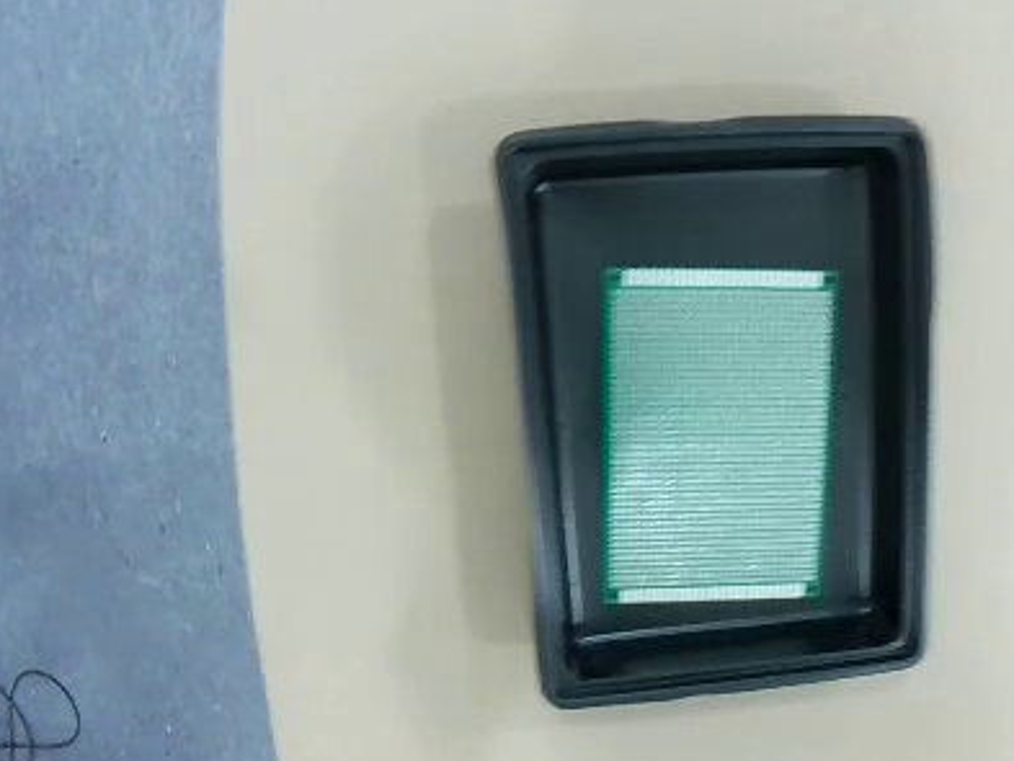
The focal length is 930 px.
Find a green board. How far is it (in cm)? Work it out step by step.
Position in the image: (718, 432)
Edge pixels: (721, 269), (721, 602)
Span in the image = 602 − 269 = 333 px
Real span ≈ 12.0 cm
Depth = focal length × real span / span in the image = 930 × 12.0 / 333 = 33.5 cm
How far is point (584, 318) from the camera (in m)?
0.308
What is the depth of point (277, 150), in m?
0.287
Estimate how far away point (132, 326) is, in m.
1.122
